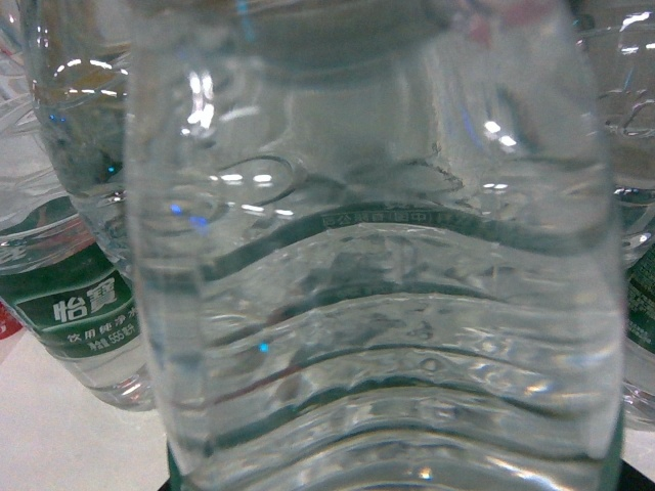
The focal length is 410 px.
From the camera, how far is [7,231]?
5.35 inches

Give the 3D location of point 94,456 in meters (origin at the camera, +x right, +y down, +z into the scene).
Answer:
(-0.126, 0.105, 0.211)

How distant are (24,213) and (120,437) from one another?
0.460 ft

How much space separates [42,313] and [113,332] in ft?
0.091

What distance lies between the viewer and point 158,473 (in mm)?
202

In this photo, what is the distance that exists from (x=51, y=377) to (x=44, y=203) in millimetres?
167

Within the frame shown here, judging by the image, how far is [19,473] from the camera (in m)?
0.209

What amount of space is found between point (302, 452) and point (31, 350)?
10.30 inches

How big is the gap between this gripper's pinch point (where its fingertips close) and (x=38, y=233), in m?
0.122

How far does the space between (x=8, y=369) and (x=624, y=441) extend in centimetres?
34.5

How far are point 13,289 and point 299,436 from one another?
126mm

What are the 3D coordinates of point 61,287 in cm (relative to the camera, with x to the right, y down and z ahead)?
(-10.4, 1.2, 15.3)

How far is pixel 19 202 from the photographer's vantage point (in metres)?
0.132

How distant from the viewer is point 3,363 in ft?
0.858

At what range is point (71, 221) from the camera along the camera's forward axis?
0.468 ft

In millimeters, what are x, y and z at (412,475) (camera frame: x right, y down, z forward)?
(17, 50, 92)

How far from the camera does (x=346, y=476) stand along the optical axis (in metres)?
0.092

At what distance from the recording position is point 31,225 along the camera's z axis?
0.137 meters

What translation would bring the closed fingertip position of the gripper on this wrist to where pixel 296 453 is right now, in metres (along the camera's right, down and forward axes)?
(-0.018, 0.021, -0.011)

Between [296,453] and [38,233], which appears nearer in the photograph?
[296,453]

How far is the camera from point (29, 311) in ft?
0.516
